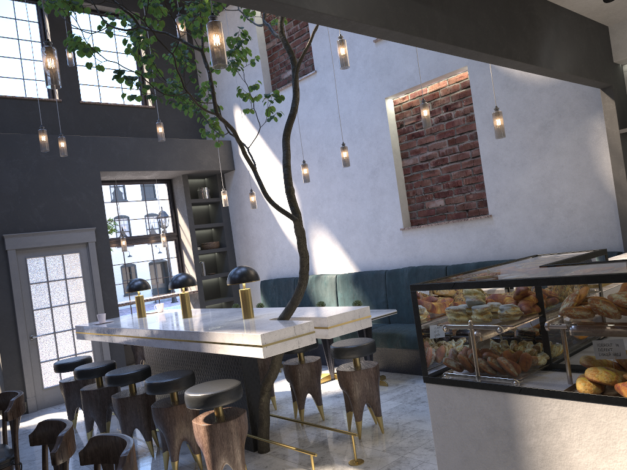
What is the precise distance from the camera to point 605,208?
15.8 feet

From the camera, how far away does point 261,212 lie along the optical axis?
8643 mm

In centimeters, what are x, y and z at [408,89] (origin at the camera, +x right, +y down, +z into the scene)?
(110, -175, 630)

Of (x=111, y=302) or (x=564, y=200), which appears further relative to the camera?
(x=111, y=302)

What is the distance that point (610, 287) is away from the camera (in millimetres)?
1842

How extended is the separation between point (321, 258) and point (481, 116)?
3049 millimetres

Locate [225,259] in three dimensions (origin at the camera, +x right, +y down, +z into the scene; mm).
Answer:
(-1516, 337, 9301)

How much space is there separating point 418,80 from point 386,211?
62.5 inches

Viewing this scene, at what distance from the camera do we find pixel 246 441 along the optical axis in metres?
4.34

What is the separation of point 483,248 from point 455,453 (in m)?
3.68

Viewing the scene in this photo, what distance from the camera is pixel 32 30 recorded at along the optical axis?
319 inches

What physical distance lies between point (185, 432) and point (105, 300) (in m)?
4.04

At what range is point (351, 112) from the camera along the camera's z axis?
275 inches

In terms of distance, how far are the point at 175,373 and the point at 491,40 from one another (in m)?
3.16

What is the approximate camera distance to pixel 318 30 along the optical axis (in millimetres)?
7293

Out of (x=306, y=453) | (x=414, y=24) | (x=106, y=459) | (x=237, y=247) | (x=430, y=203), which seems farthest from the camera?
(x=237, y=247)

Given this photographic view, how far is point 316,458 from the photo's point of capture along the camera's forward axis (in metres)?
3.96

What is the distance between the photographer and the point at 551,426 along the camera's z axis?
2.04 m

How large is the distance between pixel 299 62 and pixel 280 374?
4.21 metres

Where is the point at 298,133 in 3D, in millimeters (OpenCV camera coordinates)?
(-215, -1538, 7796)

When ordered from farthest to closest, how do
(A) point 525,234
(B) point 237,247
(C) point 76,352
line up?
(B) point 237,247, (C) point 76,352, (A) point 525,234

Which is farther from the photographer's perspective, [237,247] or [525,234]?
[237,247]

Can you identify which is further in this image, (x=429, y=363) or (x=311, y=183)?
(x=311, y=183)
